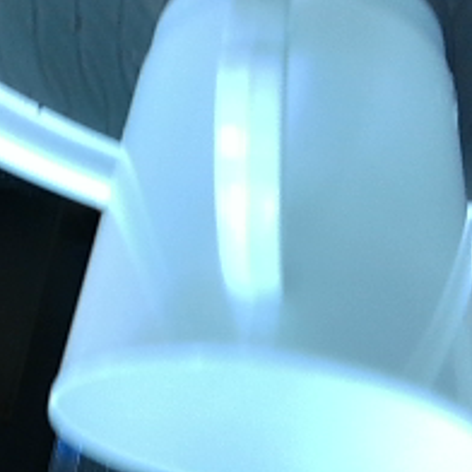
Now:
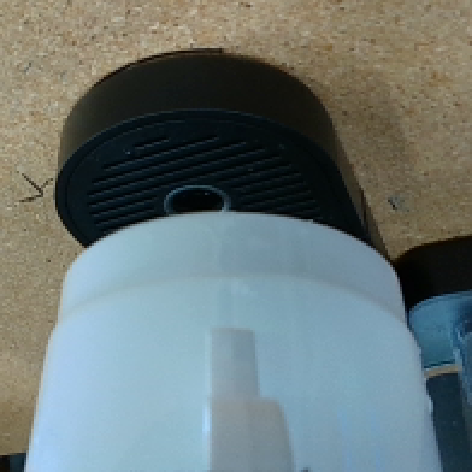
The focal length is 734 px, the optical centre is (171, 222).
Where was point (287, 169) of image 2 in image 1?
hidden
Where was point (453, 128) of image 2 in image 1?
hidden
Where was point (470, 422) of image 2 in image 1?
hidden
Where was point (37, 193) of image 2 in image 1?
out of view
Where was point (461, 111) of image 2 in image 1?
hidden
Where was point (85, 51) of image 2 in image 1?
out of view
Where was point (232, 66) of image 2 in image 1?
out of view
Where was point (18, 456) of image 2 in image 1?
out of view
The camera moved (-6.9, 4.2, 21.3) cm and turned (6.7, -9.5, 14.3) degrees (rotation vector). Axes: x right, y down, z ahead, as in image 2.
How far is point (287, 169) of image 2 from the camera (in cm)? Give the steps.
Match in image 1: hidden, so can't triangulate
Estimated depth ≈ 28.5 cm
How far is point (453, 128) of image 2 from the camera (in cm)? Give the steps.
Match in image 1: hidden, so can't triangulate
Estimated depth ≈ 30.8 cm
